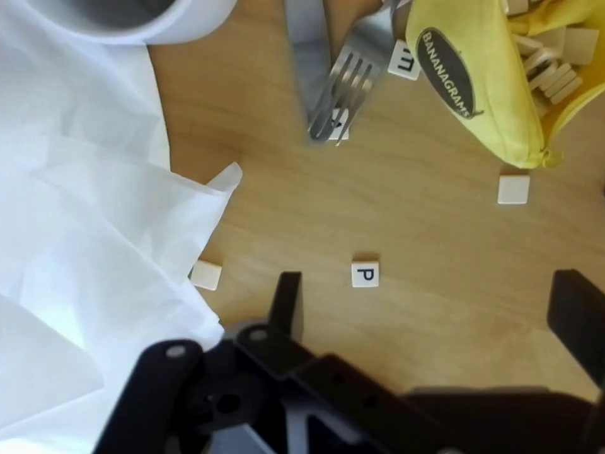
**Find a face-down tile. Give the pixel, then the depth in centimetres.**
[513, 189], 28.6 centimetres

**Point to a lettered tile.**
[404, 60]

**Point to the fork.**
[359, 65]

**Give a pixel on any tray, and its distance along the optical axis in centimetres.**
I can't find the tray in this picture.

